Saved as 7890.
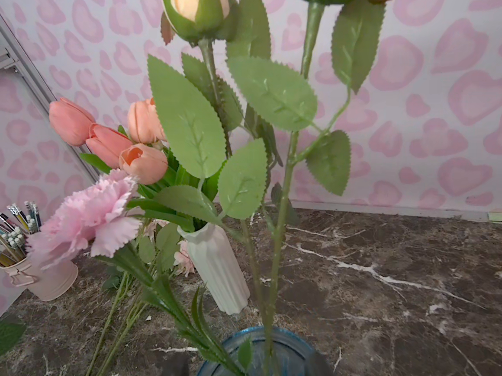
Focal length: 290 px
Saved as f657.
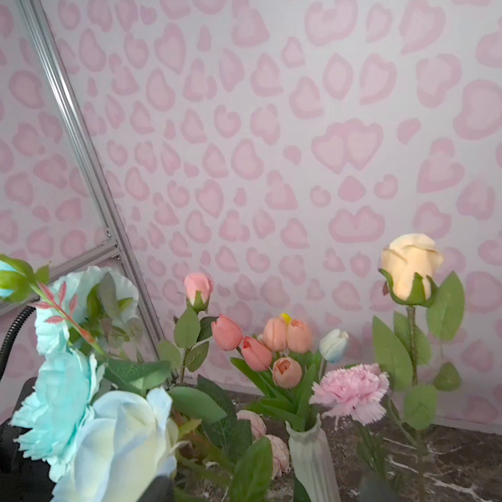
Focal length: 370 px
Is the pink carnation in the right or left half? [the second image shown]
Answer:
right
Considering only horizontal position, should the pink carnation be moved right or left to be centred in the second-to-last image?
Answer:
right
